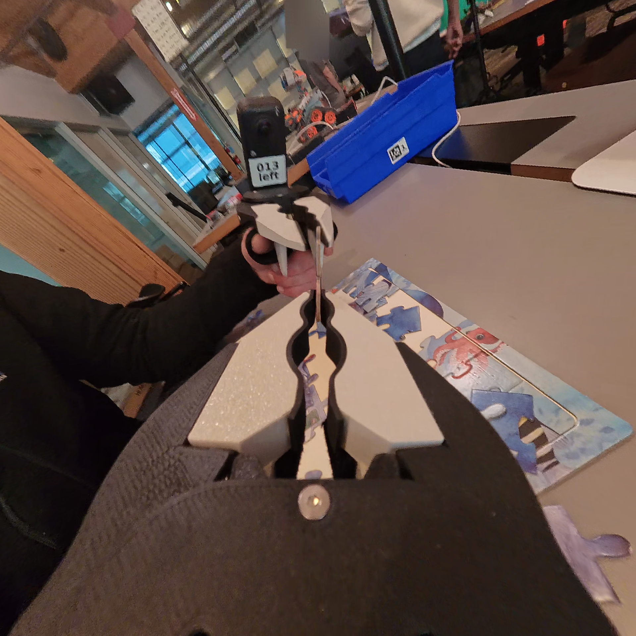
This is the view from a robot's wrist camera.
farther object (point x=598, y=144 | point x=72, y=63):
point x=72, y=63
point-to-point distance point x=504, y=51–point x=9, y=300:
3.99 m
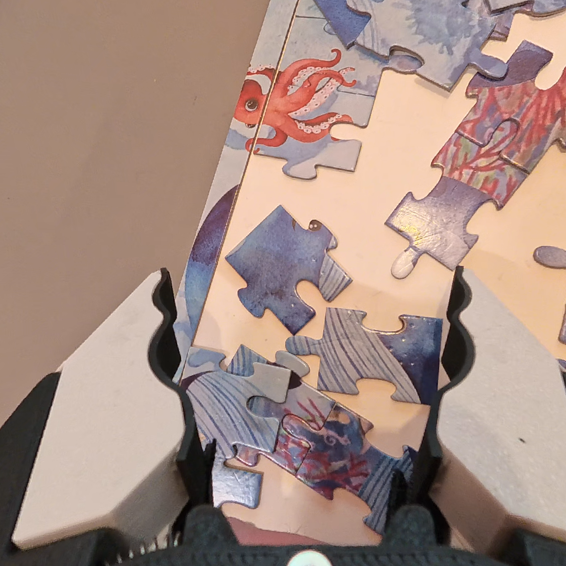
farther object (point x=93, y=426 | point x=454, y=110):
point x=454, y=110
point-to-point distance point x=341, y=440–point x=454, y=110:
0.15 m
